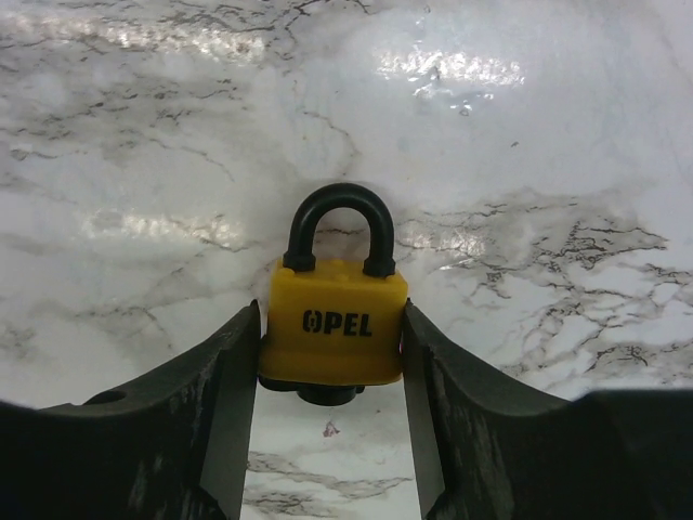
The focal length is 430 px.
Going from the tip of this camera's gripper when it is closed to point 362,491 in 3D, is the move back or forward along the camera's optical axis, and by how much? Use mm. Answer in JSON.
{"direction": "forward", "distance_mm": 51}

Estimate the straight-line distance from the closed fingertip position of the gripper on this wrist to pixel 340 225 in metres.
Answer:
0.03

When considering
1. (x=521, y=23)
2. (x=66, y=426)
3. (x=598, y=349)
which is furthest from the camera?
(x=598, y=349)

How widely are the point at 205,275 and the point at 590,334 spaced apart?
156 mm

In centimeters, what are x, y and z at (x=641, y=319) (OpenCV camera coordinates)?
(12.0, 2.3, 17.3)

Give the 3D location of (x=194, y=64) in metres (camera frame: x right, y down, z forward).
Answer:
(-0.048, -0.062, 0.132)

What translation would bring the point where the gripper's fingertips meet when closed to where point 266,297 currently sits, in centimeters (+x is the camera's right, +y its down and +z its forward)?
(-2.5, -0.6, 1.2)

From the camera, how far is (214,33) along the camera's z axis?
0.13 m

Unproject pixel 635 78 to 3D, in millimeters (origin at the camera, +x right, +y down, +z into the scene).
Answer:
(95, -61, 139)

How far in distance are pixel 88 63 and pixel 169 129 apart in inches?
1.16

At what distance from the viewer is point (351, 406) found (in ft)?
0.60

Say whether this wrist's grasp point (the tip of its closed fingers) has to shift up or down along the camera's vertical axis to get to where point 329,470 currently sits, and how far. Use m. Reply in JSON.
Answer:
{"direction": "down", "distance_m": 0.076}

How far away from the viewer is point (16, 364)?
0.17 metres

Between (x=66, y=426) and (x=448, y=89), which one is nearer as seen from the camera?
(x=66, y=426)

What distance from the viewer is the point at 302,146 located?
0.467 ft

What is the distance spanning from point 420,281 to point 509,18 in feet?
0.30

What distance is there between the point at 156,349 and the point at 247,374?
0.316ft

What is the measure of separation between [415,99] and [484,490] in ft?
0.43

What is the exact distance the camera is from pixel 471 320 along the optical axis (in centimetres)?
16.9

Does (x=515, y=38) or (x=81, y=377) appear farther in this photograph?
(x=81, y=377)

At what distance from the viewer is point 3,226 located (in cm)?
14.7

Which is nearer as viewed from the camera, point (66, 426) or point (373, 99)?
point (66, 426)

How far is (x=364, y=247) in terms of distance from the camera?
0.16 m

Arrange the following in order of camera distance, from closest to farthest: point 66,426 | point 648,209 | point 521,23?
point 66,426, point 521,23, point 648,209

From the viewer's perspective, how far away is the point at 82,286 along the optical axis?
15.6 centimetres

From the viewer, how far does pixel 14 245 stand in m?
0.15

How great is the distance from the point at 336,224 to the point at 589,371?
12.7cm
